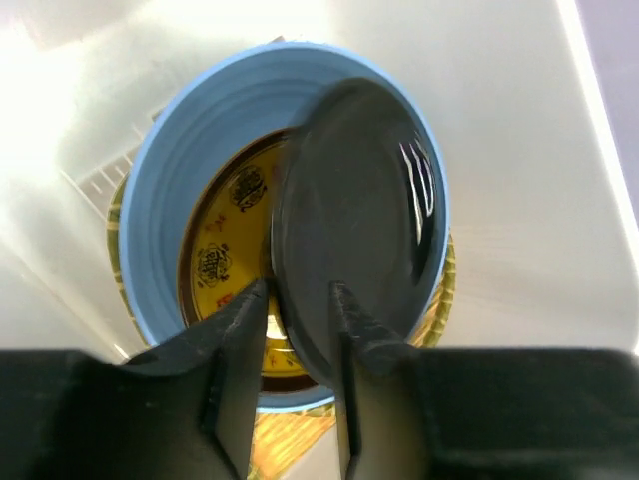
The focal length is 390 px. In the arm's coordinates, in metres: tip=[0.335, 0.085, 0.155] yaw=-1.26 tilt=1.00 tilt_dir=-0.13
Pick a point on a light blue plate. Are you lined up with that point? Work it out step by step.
Light blue plate: at (250, 95)
Spot straight below the gripper: (297, 287)
Error right in the picture ≈ -0.001 m
Error up in the picture ≈ 0.085 m
Picture right, in the arm's axes = (cos(yaw), sin(yaw)) = (cos(-1.26), sin(-1.26)) = (0.306, -0.952)
Picture up, in the arm's axes = (-sin(yaw), cos(yaw)) = (0.952, 0.306)
Move = error right × picture right + error up × picture up = -0.001 × (0.306, -0.952) + 0.085 × (0.952, 0.306) = (0.081, 0.027) m
New position = tip + move = (0.335, 0.085) + (0.081, 0.027) = (0.416, 0.112) m
Distance to move = √(0.081² + 0.027²) = 0.085 m
Lined up (within 0.02 m)? 0.085 ≥ 0.02, so no
